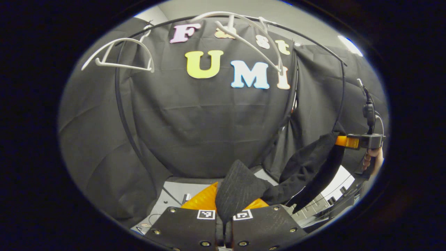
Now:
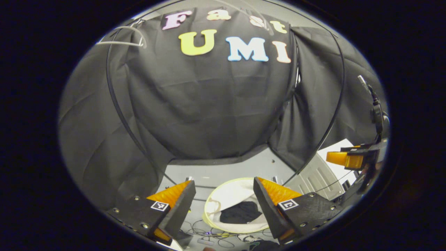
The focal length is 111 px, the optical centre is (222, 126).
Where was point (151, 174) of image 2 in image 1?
[150, 189]
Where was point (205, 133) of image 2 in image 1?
[204, 156]
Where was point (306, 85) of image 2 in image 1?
[302, 111]
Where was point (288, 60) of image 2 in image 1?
[288, 87]
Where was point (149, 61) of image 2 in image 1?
[154, 80]
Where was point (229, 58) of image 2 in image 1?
[232, 84]
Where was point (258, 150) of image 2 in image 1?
[252, 171]
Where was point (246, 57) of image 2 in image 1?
[249, 84]
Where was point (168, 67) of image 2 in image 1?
[173, 89]
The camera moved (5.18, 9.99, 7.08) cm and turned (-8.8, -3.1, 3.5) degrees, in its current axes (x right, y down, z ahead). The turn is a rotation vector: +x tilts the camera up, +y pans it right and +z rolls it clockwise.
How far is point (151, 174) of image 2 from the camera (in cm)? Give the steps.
Match in image 1: (150, 189)
Lens distortion: too large to triangulate
Depth by eye ≈ 79.6 cm
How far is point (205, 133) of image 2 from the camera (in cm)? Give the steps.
Match in image 1: (204, 156)
Lens distortion: too large to triangulate
Depth by eye ≈ 101.6 cm
